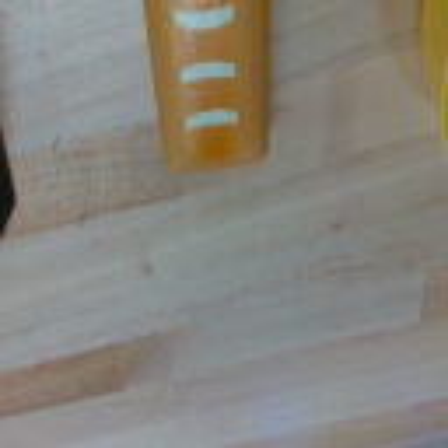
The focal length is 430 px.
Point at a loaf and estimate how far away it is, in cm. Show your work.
Pixel: (218, 82)
Edge pixels: (155, 85), (267, 85)
Span in pixels = 267 - 155 = 112 px
Physical span: about 4.6 cm
Depth = focal length * physical span / span in pixels = 430 * 4.6 / 112 = 17.7 cm
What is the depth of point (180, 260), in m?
0.251
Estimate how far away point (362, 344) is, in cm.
29.8
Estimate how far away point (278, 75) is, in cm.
20.1
